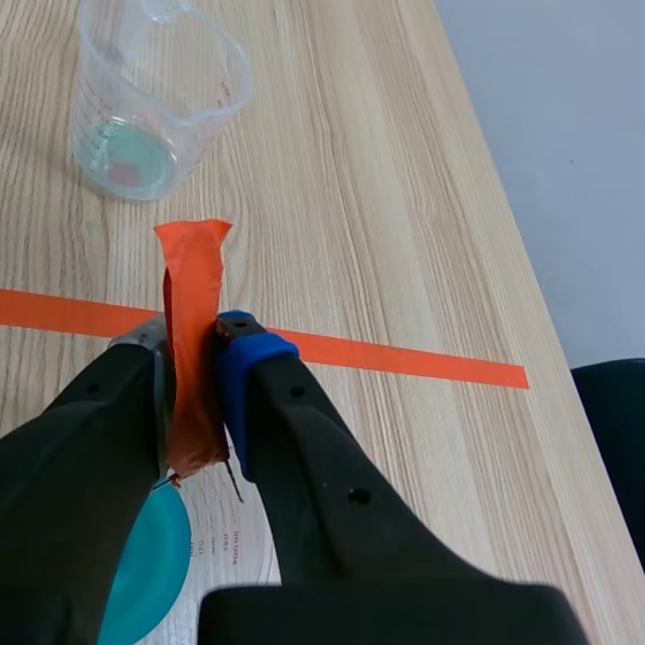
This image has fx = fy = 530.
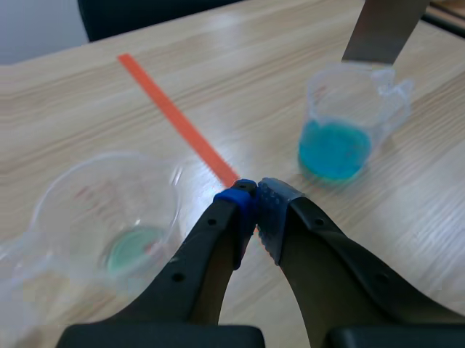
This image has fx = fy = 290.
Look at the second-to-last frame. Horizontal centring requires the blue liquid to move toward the right.
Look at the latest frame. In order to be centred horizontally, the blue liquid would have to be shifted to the left.
